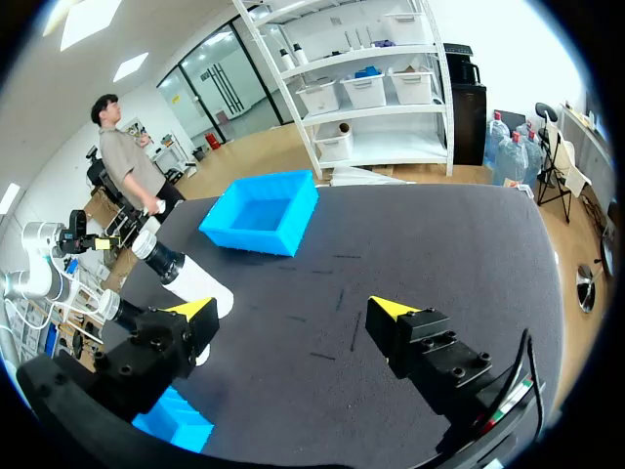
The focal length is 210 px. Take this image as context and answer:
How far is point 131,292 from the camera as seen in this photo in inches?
20.50

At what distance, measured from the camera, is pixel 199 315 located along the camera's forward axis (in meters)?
0.083

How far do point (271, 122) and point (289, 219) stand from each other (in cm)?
359.3

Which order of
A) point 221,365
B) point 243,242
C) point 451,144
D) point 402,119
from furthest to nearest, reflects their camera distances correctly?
point 402,119 → point 451,144 → point 243,242 → point 221,365

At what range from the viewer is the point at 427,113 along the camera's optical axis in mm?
1244

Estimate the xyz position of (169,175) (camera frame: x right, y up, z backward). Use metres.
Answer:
(-2.930, 1.190, -3.813)

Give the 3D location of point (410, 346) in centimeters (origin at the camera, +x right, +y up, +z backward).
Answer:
(4.1, -4.4, -6.1)

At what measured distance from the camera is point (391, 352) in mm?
74

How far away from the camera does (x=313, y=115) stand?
1.327 m

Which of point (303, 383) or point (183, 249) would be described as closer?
point (303, 383)

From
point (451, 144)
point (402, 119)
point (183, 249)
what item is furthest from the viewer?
point (402, 119)

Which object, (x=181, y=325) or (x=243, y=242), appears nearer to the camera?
(x=181, y=325)

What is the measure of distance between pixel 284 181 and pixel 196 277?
0.286 meters

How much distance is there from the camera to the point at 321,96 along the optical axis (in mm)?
1185

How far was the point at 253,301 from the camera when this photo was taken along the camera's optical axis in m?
0.344

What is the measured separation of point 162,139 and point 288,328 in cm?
513.4

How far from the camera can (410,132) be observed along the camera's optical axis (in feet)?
4.741

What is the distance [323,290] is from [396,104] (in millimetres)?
1296

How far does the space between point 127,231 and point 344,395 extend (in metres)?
3.928

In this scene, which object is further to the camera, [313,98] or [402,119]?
[402,119]

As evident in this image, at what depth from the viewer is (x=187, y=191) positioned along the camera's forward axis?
317.8 cm

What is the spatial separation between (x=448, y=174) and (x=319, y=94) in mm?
1082

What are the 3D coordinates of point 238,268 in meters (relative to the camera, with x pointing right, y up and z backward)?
(-0.131, -0.083, -0.415)
